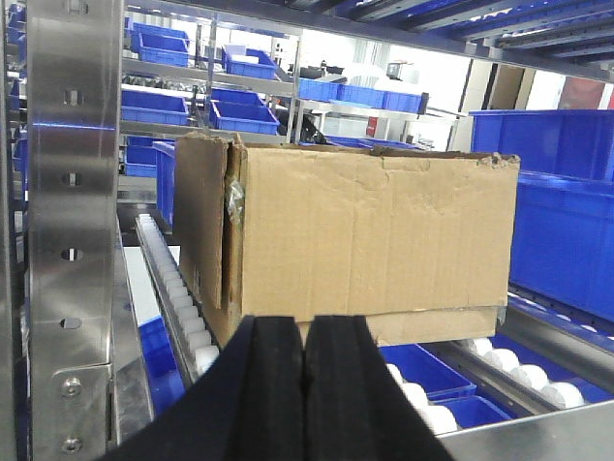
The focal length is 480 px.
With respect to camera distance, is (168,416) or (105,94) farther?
(105,94)

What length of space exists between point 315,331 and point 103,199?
272 millimetres

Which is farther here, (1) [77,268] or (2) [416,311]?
(2) [416,311]

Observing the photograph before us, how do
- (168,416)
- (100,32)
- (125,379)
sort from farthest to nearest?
(125,379) > (100,32) > (168,416)

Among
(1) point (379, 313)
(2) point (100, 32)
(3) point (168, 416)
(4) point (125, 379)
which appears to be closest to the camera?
(3) point (168, 416)

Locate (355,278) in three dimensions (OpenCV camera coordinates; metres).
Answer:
(0.046, 0.045, 0.451)

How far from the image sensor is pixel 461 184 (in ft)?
1.573

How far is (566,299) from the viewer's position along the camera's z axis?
0.761 meters

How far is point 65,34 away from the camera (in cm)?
27.6

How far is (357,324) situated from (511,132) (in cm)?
105.0

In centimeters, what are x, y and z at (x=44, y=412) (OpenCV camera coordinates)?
(-19.1, 13.2, 35.2)

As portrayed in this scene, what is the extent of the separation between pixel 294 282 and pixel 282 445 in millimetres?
352

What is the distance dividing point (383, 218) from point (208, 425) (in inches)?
15.37

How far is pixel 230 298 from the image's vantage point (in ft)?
1.401

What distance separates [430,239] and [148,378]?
0.285 meters

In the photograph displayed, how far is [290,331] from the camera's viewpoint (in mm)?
105

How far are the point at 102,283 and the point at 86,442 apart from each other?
124 millimetres

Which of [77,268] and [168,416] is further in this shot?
[77,268]

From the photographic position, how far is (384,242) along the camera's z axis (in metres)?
0.456

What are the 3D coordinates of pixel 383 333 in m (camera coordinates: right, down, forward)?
(0.076, 0.101, 0.478)

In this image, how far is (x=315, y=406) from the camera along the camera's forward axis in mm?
80

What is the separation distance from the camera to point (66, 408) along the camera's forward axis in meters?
0.358

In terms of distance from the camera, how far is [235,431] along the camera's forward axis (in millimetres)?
71
